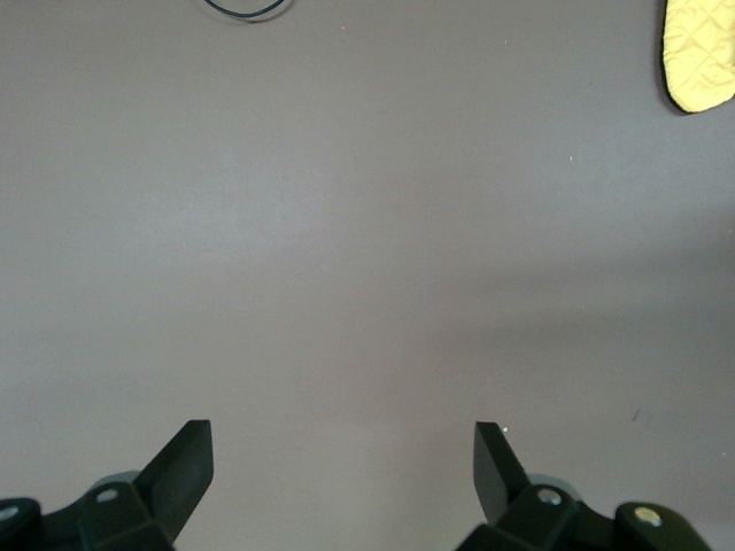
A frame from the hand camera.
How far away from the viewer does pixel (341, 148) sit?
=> In camera coordinates, pixel (341, 148) has a depth of 0.612 meters.
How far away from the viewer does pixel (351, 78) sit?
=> In camera coordinates, pixel (351, 78) has a depth of 0.603 meters.
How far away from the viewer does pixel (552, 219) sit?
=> In camera coordinates, pixel (552, 219) has a depth of 0.613 meters.
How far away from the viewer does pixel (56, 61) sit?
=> In camera coordinates, pixel (56, 61) has a depth of 0.611 meters.
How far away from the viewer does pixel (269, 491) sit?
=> In camera coordinates, pixel (269, 491) has a depth of 0.664 meters.
